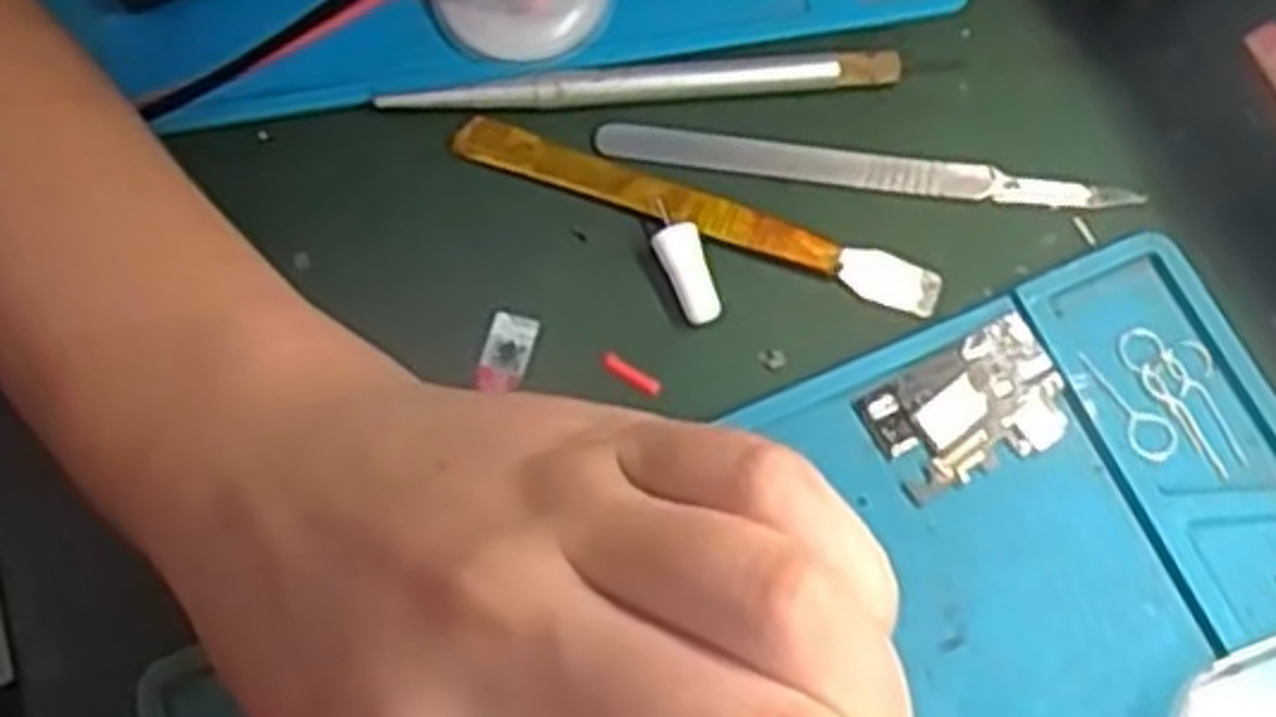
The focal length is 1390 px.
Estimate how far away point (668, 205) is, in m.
0.33
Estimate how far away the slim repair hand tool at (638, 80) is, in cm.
34.3
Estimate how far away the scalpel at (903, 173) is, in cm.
33.6
